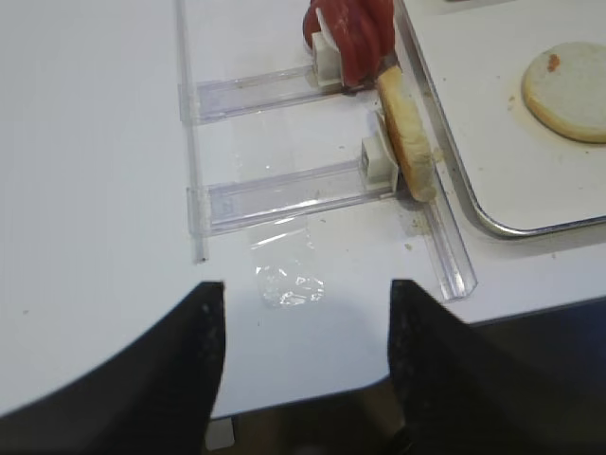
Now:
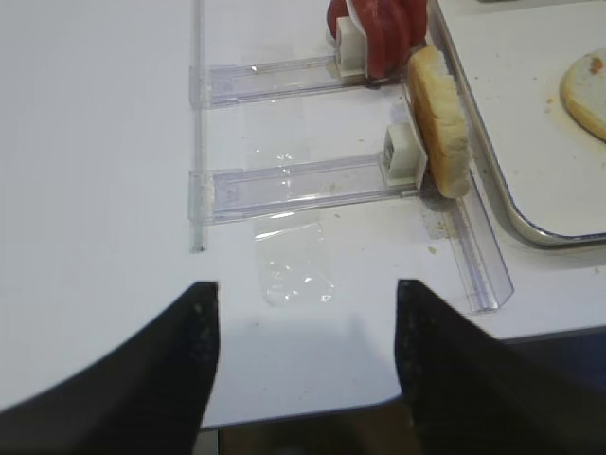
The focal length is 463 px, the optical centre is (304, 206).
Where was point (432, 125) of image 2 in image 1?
[399, 142]
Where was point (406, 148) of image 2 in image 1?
[379, 158]
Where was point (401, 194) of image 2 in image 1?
[379, 197]
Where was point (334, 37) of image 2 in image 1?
[311, 48]
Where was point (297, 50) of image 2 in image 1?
[277, 61]
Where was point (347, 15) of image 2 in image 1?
[320, 31]
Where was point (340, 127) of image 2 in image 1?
[321, 135]
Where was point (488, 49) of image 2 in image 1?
[454, 50]
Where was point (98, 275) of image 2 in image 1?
[113, 289]
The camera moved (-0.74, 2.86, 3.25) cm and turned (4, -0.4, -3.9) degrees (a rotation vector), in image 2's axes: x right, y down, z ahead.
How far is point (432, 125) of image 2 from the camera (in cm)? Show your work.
Match in image 1: (399, 142)
Lens distortion: small
With the camera's turn undone = (399, 142) rotated by (-4, 0.4, 3.9) degrees = (405, 181)
Shift in y = 181 - 125 = 56 px
Pixels from centre = 181 - 206 = -25 px
Depth = (focal length * move down - pixels from centre * move ahead) / shift = (463 * 2.86 - (-25) * 3.25) / 56 = (1324.18 - (-81.25)) / 56 = 1405.43 / 56 = 25.1 cm
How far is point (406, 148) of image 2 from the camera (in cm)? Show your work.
Match in image 1: (379, 158)
Lens distortion: small
With the camera's turn undone = (379, 158) rotated by (-4, 0.4, 3.9) degrees = (384, 196)
Shift in y = 196 - 148 = 48 px
Pixels from centre = 196 - 206 = -10 px
Depth = (focal length * move down - pixels from centre * move ahead) / shift = (463 * 2.86 - (-10) * 3.25) / 48 = (1324.18 - (-32.5)) / 48 = 1356.68 / 48 = 28.3 cm
